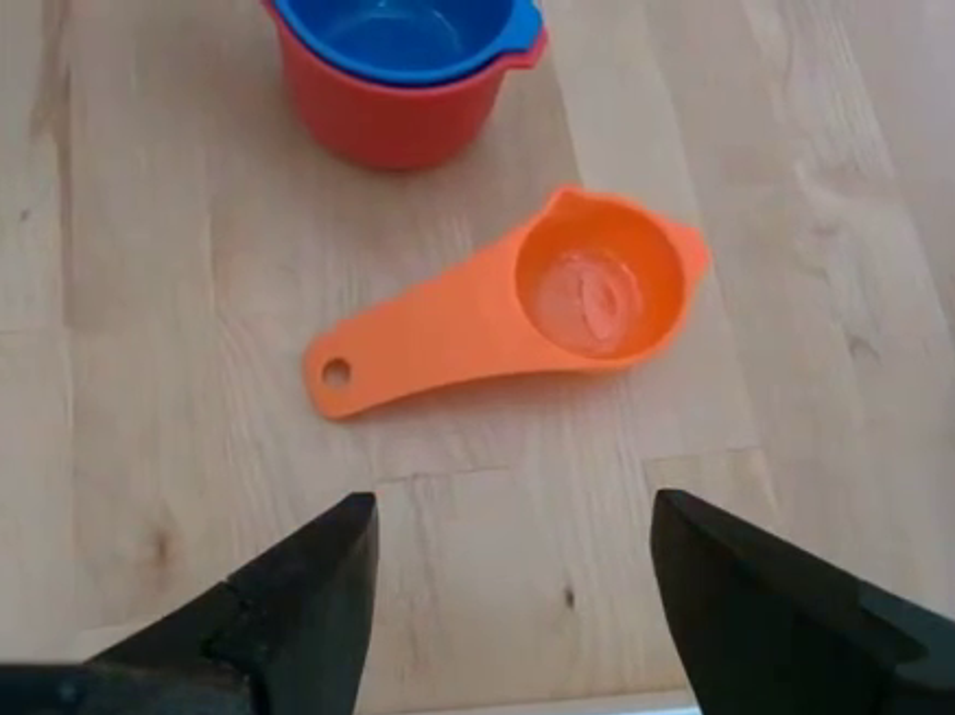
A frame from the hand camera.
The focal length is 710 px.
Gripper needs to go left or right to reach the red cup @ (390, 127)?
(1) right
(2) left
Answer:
(2)
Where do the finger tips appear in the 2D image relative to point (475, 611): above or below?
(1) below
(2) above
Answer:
(2)
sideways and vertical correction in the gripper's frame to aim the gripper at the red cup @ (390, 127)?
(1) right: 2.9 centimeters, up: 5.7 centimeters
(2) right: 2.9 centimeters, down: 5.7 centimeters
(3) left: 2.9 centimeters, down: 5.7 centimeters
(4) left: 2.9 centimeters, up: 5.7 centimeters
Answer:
(4)
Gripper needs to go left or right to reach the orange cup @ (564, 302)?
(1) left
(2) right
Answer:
(2)
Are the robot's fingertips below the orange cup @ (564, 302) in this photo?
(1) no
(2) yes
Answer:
(2)
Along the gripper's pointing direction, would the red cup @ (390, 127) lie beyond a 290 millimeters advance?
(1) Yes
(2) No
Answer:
(2)
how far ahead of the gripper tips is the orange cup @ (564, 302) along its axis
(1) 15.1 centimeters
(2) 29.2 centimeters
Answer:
(1)
